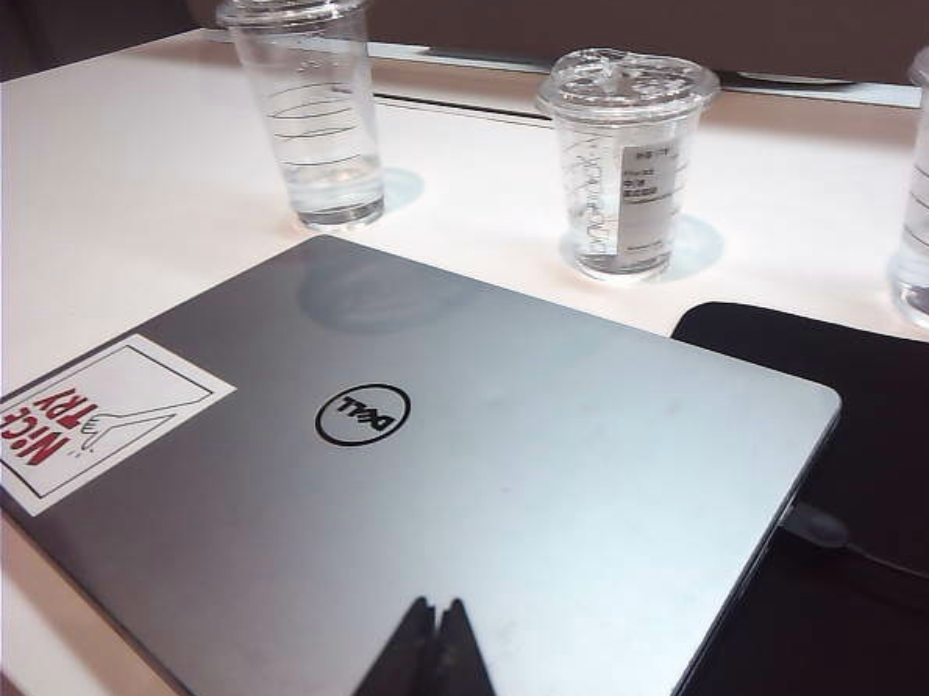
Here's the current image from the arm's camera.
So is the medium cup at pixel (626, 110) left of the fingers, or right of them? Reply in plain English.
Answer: Should be right.
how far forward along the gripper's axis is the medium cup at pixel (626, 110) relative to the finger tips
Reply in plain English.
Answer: 29.7 centimeters more.
